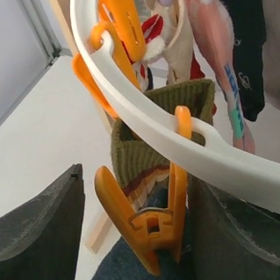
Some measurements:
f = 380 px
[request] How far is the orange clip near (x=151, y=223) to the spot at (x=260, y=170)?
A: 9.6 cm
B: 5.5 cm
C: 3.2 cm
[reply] B: 5.5 cm
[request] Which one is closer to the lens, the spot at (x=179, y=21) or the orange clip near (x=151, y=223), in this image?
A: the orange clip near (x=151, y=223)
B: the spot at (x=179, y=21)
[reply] A: the orange clip near (x=151, y=223)
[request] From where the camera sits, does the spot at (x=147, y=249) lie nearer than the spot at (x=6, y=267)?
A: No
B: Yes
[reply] A: No
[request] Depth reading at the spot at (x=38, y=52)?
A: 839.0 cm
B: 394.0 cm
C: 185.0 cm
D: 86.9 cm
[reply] D: 86.9 cm
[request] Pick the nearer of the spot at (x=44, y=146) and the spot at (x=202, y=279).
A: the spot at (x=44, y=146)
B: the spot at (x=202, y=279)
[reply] B: the spot at (x=202, y=279)
